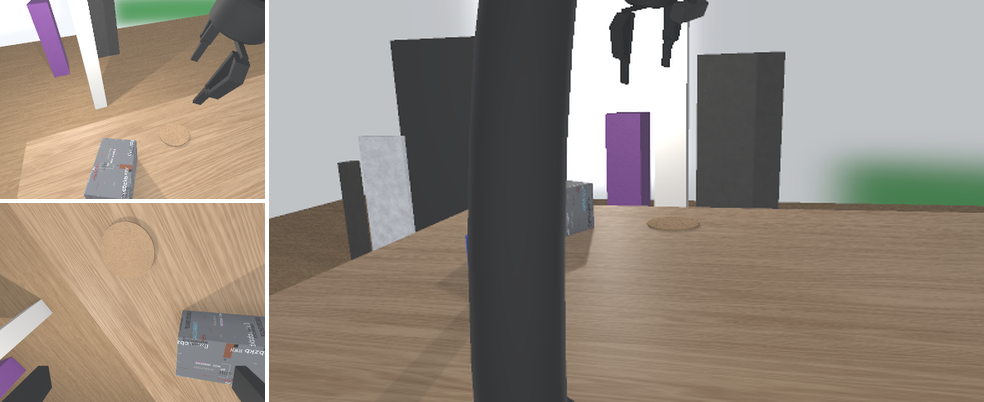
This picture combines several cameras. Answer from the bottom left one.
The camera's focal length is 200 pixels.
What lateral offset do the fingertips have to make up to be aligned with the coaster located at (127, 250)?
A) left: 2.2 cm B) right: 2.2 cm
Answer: A
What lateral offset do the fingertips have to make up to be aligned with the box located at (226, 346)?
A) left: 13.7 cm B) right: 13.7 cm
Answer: B
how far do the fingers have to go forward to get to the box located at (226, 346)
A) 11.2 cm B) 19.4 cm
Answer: B
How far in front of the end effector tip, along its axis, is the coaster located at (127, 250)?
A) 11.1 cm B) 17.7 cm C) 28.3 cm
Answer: C
